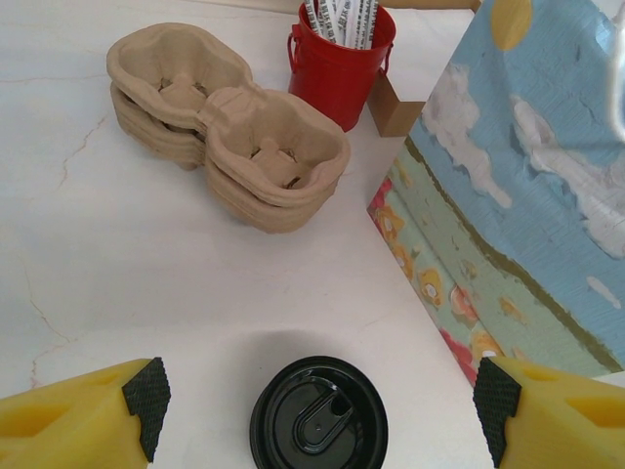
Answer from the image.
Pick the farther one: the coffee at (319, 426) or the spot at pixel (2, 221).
The spot at pixel (2, 221).
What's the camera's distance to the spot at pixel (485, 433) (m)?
0.09 m.
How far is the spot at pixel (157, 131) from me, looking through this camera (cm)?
32 cm.
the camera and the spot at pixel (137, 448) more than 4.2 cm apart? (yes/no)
Yes.
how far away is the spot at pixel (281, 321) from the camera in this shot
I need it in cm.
33 cm.
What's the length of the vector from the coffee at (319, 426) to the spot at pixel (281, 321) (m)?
0.10 m.
